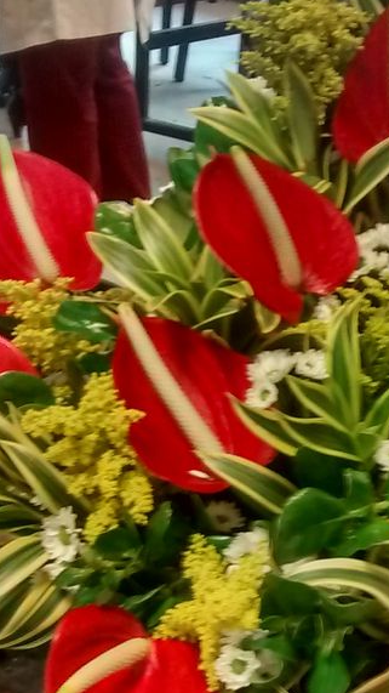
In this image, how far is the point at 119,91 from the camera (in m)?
2.89

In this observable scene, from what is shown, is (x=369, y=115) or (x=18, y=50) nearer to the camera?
(x=369, y=115)

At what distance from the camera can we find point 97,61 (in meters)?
2.80

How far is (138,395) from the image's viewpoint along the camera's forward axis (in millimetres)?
662

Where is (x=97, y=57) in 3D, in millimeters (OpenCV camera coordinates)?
(-209, -628, 2791)

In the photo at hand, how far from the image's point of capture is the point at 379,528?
63 cm

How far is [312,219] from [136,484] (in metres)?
0.17

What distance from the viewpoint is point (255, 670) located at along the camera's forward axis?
0.64 metres

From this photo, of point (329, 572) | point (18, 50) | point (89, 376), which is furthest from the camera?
point (18, 50)

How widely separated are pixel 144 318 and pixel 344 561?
0.17m

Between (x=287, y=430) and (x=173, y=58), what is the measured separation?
14.5ft

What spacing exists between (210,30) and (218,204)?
11.9 feet

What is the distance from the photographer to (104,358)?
73cm

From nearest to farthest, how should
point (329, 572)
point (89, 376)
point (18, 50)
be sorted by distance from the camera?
point (329, 572) → point (89, 376) → point (18, 50)

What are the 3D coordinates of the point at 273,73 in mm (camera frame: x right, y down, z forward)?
(49, -166, 772)

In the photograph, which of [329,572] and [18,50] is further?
[18,50]

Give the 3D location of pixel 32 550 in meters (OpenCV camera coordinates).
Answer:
(-0.10, 0.12, 0.74)

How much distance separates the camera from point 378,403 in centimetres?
69

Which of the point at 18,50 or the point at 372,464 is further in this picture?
the point at 18,50

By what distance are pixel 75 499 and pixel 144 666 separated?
0.38 feet

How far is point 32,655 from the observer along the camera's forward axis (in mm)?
780

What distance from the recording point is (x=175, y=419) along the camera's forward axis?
67cm

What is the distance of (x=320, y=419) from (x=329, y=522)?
0.22ft
